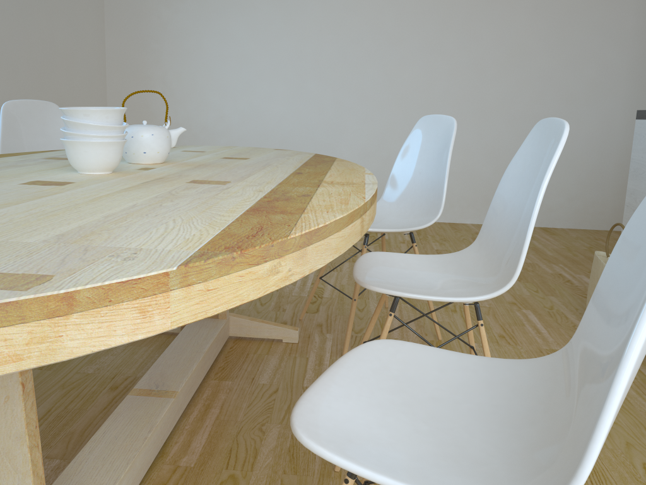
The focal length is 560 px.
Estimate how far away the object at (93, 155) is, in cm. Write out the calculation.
Endpoints: (60, 139), (126, 140)
Actual size: about 15.9 cm
Size in pixels = sqrt((126 - 60)^2 + (140 - 139)^2) = 66 px
Distance = focal length * actual size / size in pixels = 560 * 15.9 / 66 = 134.9 cm
